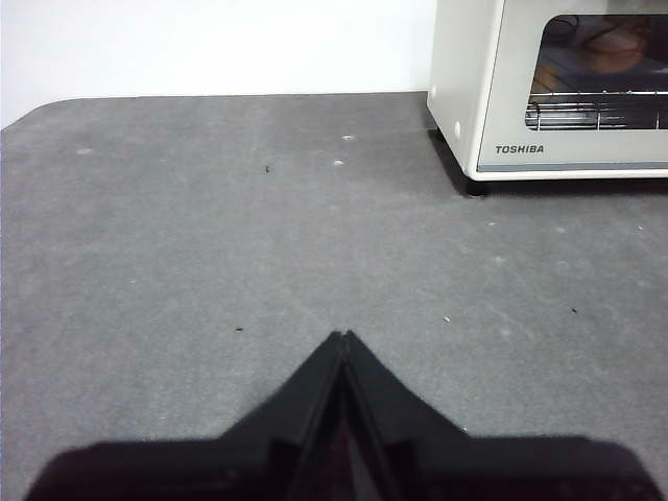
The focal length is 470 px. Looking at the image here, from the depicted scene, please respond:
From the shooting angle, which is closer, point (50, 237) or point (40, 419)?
point (40, 419)

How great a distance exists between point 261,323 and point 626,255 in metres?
0.279

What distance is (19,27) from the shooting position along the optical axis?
0.642m

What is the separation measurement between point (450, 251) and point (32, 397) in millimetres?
286

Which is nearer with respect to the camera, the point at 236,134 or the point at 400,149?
the point at 400,149

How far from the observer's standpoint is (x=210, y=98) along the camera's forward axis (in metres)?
0.696

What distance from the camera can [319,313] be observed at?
30.9 cm

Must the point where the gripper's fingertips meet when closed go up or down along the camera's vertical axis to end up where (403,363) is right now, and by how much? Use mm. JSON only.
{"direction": "down", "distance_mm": 35}

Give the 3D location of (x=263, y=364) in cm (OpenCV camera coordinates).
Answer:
(-4.5, 6.5, 27.3)

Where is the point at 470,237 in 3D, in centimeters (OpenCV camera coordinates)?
(10.4, -1.1, 38.6)

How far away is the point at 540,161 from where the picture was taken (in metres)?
0.409

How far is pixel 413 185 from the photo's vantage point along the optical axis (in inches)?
18.25

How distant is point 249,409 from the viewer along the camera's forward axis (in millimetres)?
248

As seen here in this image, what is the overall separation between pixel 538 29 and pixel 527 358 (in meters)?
0.238

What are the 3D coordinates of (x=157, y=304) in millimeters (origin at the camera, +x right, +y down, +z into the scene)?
(-123, 35, 317)

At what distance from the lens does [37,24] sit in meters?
0.643

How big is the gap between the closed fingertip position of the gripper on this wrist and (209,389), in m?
0.161

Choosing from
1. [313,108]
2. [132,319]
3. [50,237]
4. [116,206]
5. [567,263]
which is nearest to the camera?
[132,319]

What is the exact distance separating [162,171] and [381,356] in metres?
0.328

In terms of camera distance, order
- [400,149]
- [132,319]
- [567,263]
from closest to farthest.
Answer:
[132,319] → [567,263] → [400,149]

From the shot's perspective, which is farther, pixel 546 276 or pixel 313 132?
pixel 313 132

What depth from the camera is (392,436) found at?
0.077 meters

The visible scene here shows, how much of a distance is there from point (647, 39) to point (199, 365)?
394mm

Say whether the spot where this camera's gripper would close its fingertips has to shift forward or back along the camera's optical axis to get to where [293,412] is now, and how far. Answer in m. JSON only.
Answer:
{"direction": "back", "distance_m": 0.037}

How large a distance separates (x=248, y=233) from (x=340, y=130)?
25.1cm

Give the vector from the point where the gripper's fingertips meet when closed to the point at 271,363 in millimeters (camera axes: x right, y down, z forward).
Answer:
(-41, 35, 151)

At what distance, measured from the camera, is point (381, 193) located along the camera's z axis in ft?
1.474
